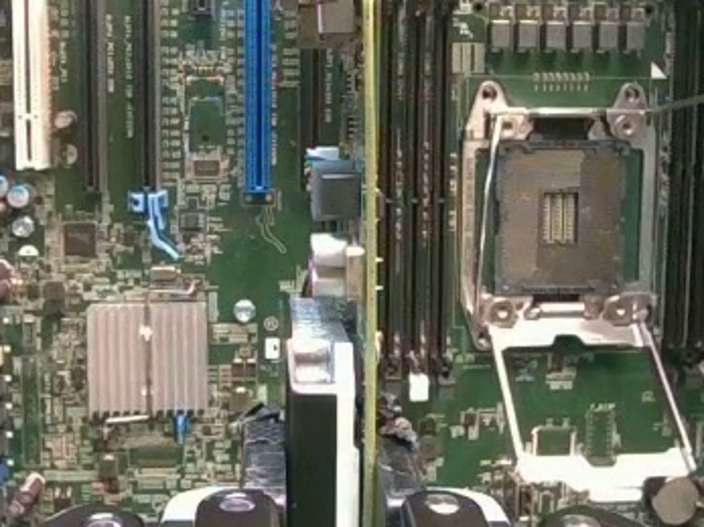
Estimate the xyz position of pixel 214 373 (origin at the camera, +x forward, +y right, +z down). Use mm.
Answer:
(307, -53, 42)

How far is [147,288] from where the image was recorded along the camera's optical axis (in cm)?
29.8

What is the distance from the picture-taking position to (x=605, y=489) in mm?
279

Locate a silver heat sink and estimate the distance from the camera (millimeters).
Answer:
(145,353), 298 millimeters

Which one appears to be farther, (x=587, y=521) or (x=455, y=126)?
(x=455, y=126)

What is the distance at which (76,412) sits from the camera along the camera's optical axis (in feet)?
0.991

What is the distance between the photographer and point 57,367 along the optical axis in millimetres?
298

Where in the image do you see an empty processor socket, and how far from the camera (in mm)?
(560, 211), 313 mm

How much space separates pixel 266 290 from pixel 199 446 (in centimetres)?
6.6

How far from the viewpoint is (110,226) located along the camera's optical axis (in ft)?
0.959

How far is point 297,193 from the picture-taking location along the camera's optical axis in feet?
0.984

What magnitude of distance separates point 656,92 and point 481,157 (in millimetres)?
73

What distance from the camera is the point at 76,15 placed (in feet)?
0.910

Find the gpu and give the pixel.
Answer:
[321, 412]

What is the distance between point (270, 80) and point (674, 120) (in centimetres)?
15.5

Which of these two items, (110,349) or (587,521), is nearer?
(587,521)

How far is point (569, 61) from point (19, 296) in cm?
22.6

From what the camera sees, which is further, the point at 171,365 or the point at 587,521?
the point at 171,365

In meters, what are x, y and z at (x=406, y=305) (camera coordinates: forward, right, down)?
(0.309, 0.020, 0.015)

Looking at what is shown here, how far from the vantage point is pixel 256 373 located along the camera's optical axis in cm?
30.9
